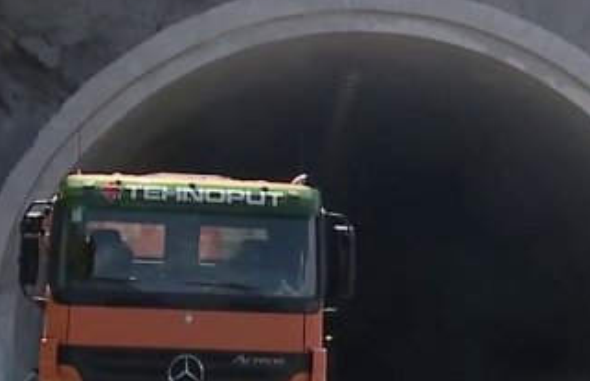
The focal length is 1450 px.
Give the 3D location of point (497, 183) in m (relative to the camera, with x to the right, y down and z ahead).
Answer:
(5.07, -0.19, 36.28)

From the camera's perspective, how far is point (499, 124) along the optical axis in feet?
103

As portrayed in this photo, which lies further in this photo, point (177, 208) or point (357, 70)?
point (357, 70)

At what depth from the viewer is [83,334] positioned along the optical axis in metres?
11.1

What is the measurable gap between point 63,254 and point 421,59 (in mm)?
17250

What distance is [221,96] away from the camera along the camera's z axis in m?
29.8

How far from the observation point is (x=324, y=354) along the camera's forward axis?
11390 mm

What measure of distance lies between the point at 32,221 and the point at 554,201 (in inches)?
929

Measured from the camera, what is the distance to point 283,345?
11224mm

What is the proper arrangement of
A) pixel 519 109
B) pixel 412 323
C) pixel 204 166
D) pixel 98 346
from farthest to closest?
pixel 412 323 > pixel 204 166 > pixel 519 109 > pixel 98 346

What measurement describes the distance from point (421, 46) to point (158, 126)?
5740mm

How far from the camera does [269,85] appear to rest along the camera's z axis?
30.0 meters

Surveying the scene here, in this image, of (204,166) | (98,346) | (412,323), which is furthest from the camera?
(412,323)

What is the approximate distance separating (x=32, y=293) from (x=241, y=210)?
2975 mm

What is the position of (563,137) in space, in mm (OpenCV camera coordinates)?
(5411, -1080, 29114)

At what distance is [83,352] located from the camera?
1113 cm

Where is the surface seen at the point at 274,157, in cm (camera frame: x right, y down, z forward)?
(-50, -82, 3634)

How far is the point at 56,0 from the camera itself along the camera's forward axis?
1227 inches

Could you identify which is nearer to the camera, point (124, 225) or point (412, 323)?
point (124, 225)

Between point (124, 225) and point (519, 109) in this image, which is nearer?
point (124, 225)

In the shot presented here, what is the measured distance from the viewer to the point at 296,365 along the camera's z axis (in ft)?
36.9

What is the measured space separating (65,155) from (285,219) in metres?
13.8

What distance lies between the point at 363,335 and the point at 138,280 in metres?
34.5
